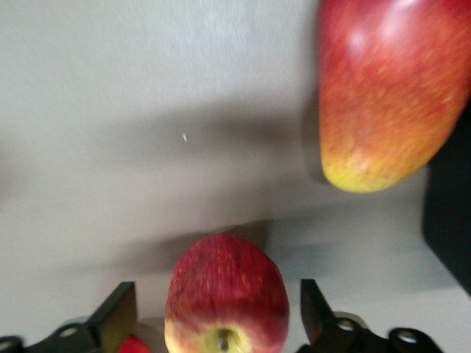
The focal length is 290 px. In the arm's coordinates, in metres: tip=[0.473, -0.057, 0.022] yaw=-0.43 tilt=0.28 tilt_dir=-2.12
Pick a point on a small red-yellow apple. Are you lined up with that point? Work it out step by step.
Small red-yellow apple: at (227, 294)
Going straight down, the gripper lands at: (219, 287)
Error right in the image ~ 0.006 m
Error up in the image ~ 0.017 m (measured parallel to the ground, though from here the point appears below the landing spot)
Image right, in the arm's axes = (cos(yaw), sin(yaw)) = (cos(-0.43), sin(-0.43)) = (0.909, -0.417)
Image up, in the arm's axes = (-sin(yaw), cos(yaw)) = (0.417, 0.909)
Move = error right * image right + error up * image up = 0.006 * (0.909, -0.417) + 0.017 * (0.417, 0.909) = (0.013, 0.013) m
New position = tip + move = (0.473, -0.057) + (0.013, 0.013) = (0.486, -0.044) m
Distance to move = sqrt(0.013**2 + 0.013**2) = 0.018 m
Lined up (within 0.02 m)? 0.018 < 0.02, so yes
